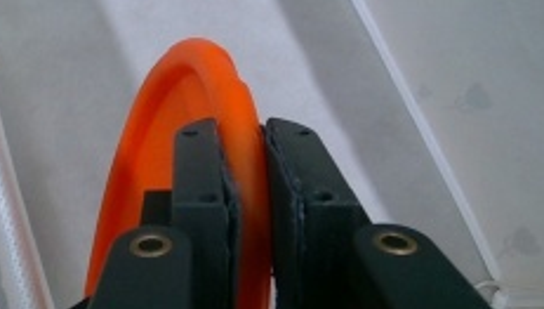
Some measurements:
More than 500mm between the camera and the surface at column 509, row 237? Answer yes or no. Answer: no
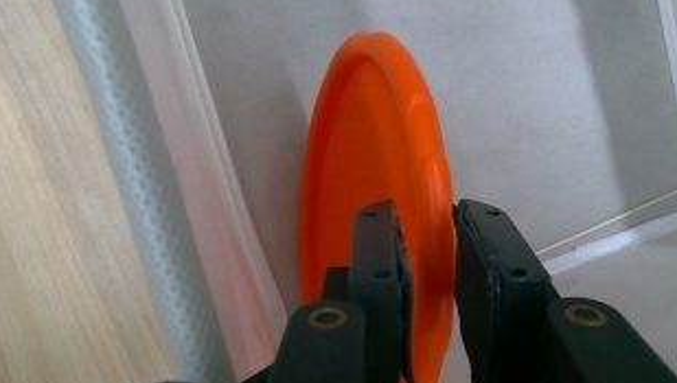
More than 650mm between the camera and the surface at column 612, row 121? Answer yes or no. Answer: no
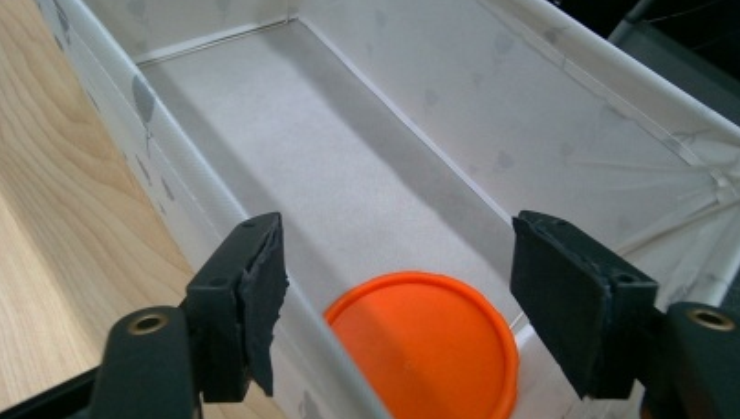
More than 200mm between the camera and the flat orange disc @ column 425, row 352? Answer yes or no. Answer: yes
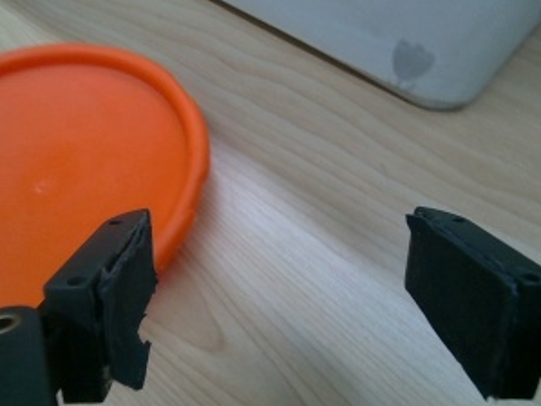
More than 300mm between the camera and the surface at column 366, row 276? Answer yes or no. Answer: no
